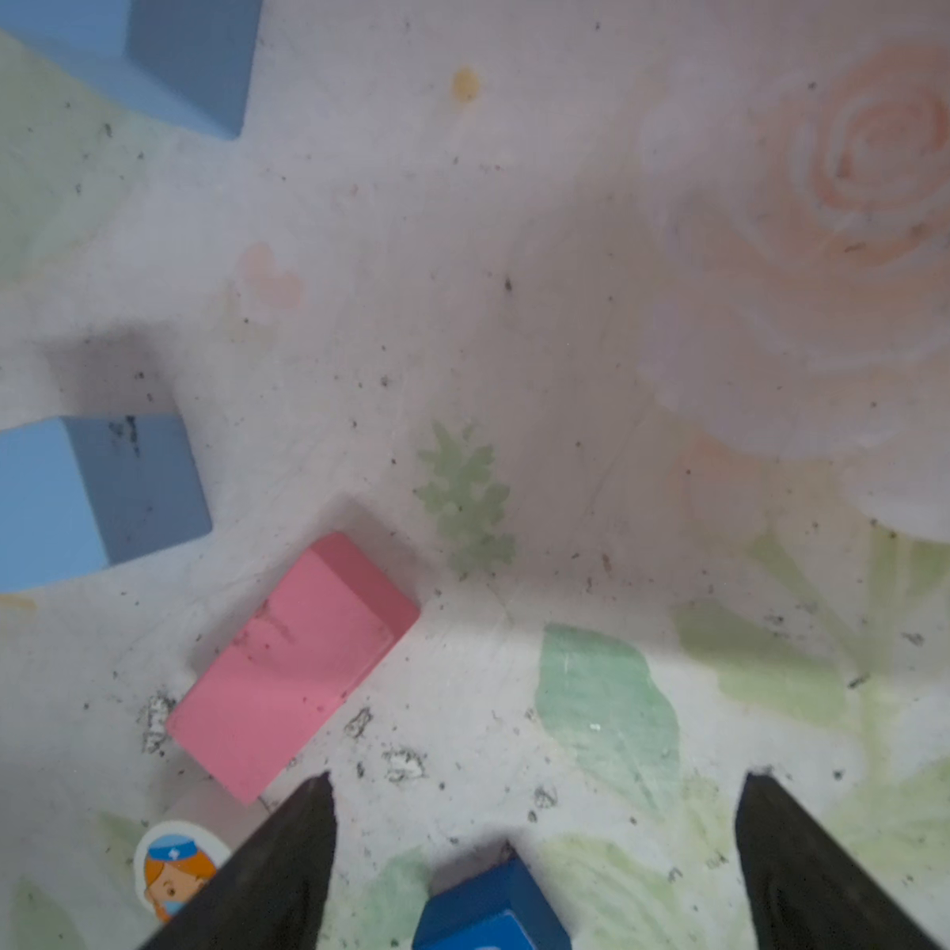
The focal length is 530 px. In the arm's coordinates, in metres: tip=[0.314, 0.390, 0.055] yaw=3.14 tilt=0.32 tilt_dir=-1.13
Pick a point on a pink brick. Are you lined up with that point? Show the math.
Pink brick: pixel (292, 666)
Going straight down, the gripper lands at: (553, 688)
Error right in the image ≈ -0.059 m
Error up in the image ≈ 0.010 m
Image right, in the arm's axes = (cos(yaw), sin(yaw)) = (cos(3.14), sin(3.14)) = (-1.000, 0.002)
Image up, in the arm's axes = (-sin(yaw), cos(yaw)) = (-0.002, -1.000)
Move = error right × image right + error up × image up = -0.059 × (-1.000, 0.002) + 0.010 × (-0.002, -1.000) = (0.059, -0.010) m
Goal = tip + move = (0.314, 0.390) + (0.059, -0.010) = (0.373, 0.380) m
Distance to move = √(0.059² + (-0.010)²) = 0.060 m
Lined up (within 0.02 m)? 0.060 ≥ 0.02, so no
